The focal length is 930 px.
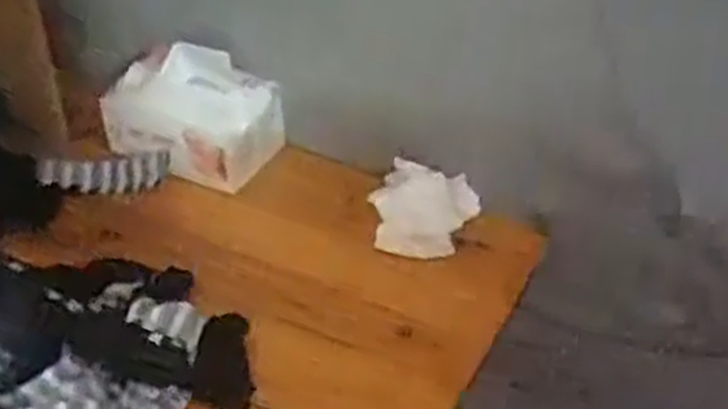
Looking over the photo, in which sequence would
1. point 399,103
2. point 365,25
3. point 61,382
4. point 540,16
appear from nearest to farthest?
point 61,382 → point 540,16 → point 365,25 → point 399,103

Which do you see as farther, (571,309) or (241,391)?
(571,309)

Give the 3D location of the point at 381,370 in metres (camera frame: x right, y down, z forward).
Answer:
(0.013, 0.118, 0.656)

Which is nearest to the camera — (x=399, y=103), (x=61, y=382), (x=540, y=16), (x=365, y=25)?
(x=61, y=382)

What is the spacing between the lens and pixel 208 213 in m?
0.78

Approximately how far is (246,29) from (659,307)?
0.41m

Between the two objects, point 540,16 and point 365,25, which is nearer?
point 540,16

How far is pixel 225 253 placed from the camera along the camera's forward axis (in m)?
0.75

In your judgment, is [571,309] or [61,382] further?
[571,309]

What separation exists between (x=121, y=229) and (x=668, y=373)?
1.591ft

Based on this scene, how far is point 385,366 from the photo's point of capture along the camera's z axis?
658 millimetres

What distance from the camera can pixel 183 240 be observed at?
756 millimetres

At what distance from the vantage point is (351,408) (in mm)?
634

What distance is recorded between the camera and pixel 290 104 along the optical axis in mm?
812

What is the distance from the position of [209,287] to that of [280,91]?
18.5cm

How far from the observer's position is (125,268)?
0.73m

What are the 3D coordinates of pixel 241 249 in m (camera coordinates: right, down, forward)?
(-0.098, 0.036, 0.749)

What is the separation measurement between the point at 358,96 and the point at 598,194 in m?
0.21

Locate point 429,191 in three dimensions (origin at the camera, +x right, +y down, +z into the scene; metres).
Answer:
(0.054, -0.011, 0.754)

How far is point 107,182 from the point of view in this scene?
80.2 cm

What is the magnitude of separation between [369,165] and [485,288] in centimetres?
17.7

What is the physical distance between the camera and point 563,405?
87.3 cm

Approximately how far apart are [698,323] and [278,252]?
352 millimetres
